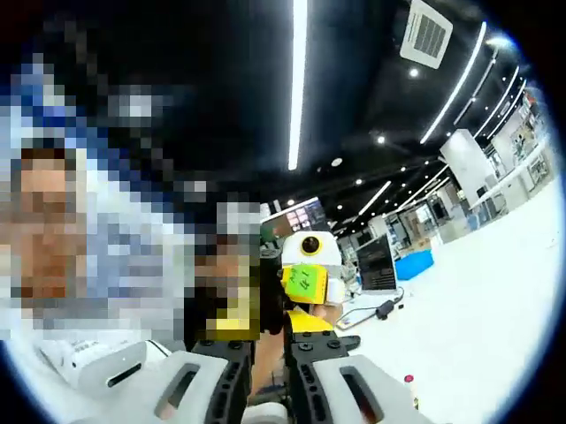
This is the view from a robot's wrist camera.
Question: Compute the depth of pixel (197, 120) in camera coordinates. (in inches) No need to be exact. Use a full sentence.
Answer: In camera coordinates, pixel (197, 120) has a depth of 73 inches.

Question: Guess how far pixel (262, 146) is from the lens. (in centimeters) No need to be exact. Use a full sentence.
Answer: The z-distance from the camera to pixel (262, 146) is 252 centimeters.

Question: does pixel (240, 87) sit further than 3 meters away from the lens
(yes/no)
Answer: No

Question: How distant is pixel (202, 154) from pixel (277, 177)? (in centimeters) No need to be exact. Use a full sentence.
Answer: The real-world distance between pixel (277, 177) and pixel (202, 154) is approximately 139 centimeters.

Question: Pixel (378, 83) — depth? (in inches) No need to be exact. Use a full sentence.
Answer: In this image, the depth of pixel (378, 83) is roughly 68 inches.

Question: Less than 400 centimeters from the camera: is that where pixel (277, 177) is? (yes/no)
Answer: Yes

